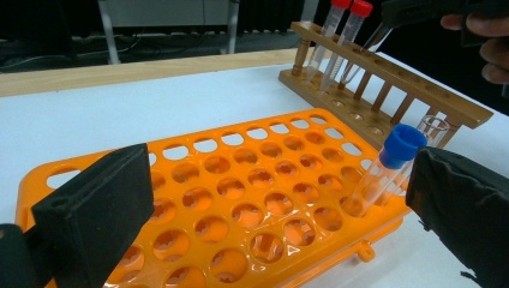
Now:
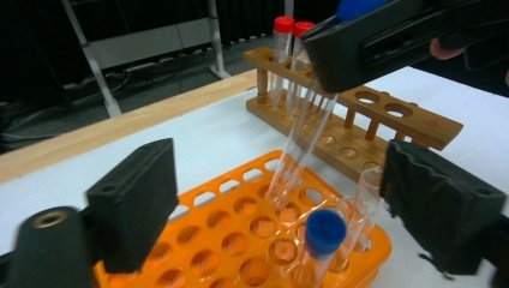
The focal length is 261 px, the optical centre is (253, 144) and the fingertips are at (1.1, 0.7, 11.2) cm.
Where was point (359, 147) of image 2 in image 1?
[384, 128]
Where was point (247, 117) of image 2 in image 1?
[279, 85]
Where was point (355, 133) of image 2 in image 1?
[382, 117]
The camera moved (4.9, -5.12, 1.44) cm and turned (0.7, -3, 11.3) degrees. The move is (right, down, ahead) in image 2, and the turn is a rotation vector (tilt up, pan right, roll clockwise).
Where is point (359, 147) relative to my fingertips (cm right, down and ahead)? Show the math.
Same point in image 1: (384, 128)
Lens distortion: small
Corrected for the turn = (384, 128) rotated by (-0.7, 3, -11.3) degrees = (396, 103)
Shift in y = 103 - 147 = -44 px
Pixels from centre = 103 - 144 = -41 px
Depth = (focal length * move down - pixels from centre * move ahead) / shift = (261 * (-5.12) - (-41) * 1.44) / (-44) = (-1336.32 - (-59.04)) / (-44) = -1277.28 / (-44) = 29.0 cm
Right of the camera = (x - centre x) * depth / focal length = (359 - 253) * 29.0 / 261 = 11.8 cm
Down from the camera = (y - centre y) * depth / focal length = (147 - 144) * 29.0 / 261 = 0.3 cm
From the fingertips = (right, down, depth) - fingertips = (11.8, 0.3, 29.0) - (1.1, 0.7, 11.2) = (10.7, -0.4, 17.8) cm
Would the fingertips close on that exact spot? no
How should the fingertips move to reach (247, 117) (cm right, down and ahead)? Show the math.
Same point in image 1: (279, 85)
Lens distortion: small
Corrected for the turn = (279, 85) rotated by (-0.7, 3, -11.3) degrees = (281, 83)
Shift in x = 281 - 247 = 34 px
Pixels from centre = 281 - 253 = 28 px
Depth = (focal length * move right - pixels from centre * move ahead) / shift = (261 * 4.9 - 28 * 1.44) / 34 = (1278.9 - 40.32) / 34 = 1238.58 / 34 = 36.4 cm
Right of the camera = (x - centre x) * depth / focal length = (247 - 253) * 36.4 / 261 = -0.8 cm
Down from the camera = (y - centre y) * depth / focal length = (117 - 144) * 36.4 / 261 = -3.8 cm
From the fingertips = (right, down, depth) - fingertips = (-0.8, -3.8, 36.4) - (1.1, 0.7, 11.2) = (-1.9, -4.5, 25.2) cm
Would the fingertips close on that exact spot? no
